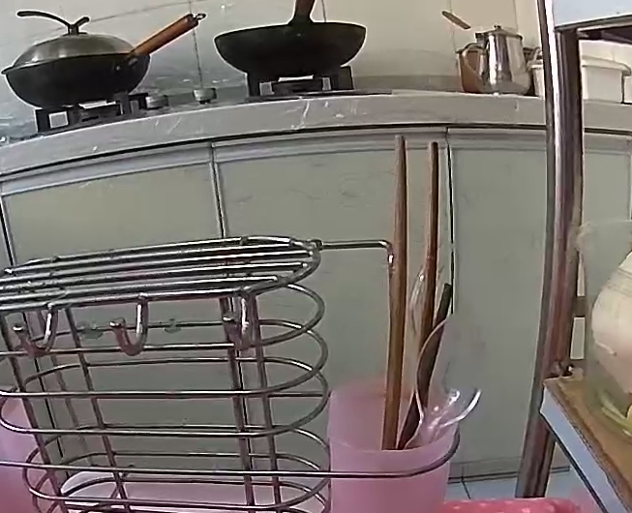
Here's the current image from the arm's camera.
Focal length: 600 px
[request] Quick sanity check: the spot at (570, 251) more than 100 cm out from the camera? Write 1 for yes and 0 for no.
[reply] 0
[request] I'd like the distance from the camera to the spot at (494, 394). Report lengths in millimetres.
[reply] Approx. 1119 mm.
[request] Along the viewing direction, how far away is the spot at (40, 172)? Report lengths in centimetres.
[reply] Approx. 95.8 cm.
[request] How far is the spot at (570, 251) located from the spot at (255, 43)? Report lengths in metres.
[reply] Approx. 0.787 m.
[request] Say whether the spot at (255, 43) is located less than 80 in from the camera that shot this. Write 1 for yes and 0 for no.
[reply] 1
